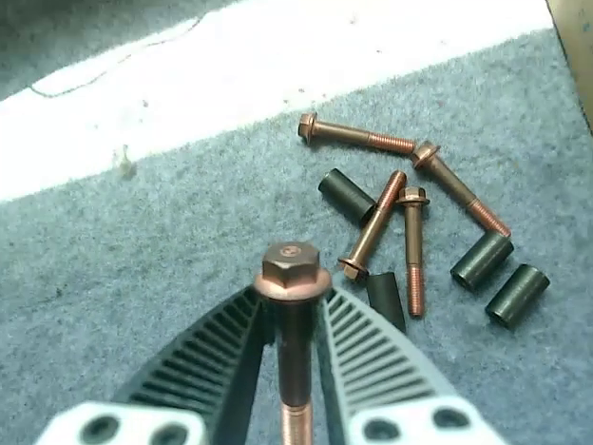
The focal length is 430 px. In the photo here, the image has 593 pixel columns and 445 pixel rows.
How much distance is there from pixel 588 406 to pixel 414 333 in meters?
0.10

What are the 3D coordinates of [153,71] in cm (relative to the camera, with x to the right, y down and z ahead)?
(-10.5, -11.1, 31.7)

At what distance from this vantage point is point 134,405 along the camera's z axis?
0.264ft

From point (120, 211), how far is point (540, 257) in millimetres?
271

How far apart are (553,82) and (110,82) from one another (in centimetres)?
30.7

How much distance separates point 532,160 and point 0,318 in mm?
364

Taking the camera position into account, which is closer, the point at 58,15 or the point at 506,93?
the point at 506,93

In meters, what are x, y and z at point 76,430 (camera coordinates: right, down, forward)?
(-0.036, 0.034, 0.070)

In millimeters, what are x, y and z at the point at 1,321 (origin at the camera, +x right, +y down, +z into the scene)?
(-201, 68, 292)

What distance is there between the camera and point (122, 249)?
291 millimetres

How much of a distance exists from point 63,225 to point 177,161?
9.1 centimetres

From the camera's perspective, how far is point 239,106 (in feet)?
0.99

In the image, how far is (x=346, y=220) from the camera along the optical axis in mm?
274

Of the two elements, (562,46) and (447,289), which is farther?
(562,46)

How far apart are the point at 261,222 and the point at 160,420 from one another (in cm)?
21.1

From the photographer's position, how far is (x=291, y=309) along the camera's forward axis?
4.25 inches

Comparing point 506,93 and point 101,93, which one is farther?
point 101,93

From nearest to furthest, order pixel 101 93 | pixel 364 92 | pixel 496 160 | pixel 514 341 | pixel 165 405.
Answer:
pixel 165 405
pixel 514 341
pixel 496 160
pixel 364 92
pixel 101 93

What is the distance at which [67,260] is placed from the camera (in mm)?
294

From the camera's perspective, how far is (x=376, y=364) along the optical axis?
0.284 ft

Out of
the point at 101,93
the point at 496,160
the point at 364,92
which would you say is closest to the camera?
the point at 496,160

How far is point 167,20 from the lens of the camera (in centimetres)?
32.4

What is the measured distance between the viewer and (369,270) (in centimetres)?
26.5
